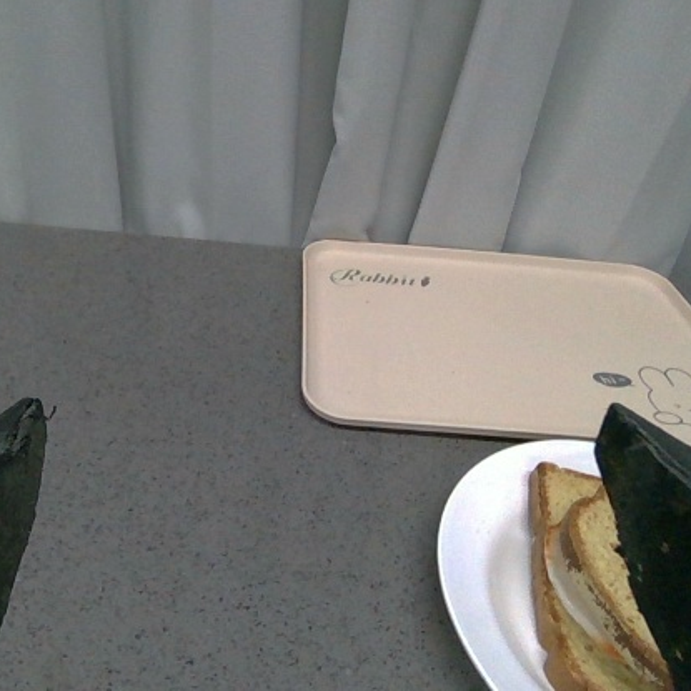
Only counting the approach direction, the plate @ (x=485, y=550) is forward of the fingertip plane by 18.3 cm.
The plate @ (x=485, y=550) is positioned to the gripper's right.
